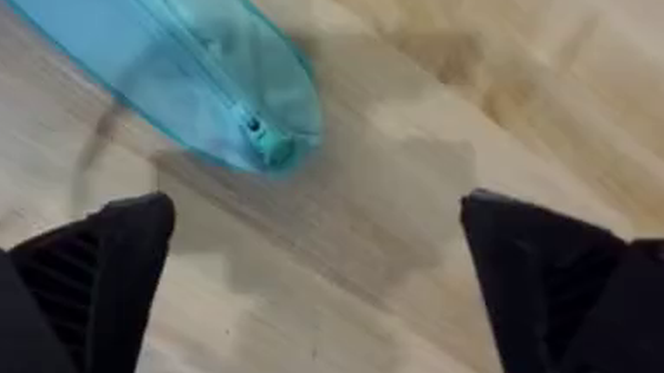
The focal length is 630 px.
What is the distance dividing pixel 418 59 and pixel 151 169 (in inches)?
6.59

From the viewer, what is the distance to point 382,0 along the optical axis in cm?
36.2

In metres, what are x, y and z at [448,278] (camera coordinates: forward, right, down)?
(0.407, 0.073, 0.058)

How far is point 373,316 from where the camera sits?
0.403m

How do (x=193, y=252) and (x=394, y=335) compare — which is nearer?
(x=193, y=252)

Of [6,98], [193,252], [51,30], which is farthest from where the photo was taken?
[193,252]

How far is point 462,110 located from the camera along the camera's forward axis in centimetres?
38.5

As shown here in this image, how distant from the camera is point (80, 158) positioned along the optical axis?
350 millimetres

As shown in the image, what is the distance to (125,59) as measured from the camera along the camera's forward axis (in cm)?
28.9

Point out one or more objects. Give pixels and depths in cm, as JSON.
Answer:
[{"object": "bag", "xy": [97, 2], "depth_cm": 26.7}]

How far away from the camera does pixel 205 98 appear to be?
0.876 feet

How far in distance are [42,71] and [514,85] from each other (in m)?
0.272

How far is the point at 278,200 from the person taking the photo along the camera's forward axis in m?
0.376

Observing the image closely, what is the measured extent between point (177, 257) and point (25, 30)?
0.150m

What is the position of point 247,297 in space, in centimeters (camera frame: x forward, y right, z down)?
(38.5, -5.2, 6.7)

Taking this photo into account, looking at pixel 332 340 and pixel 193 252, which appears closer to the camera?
pixel 193 252

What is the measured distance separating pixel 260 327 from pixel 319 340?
0.038m

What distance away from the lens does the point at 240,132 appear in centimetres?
27.1
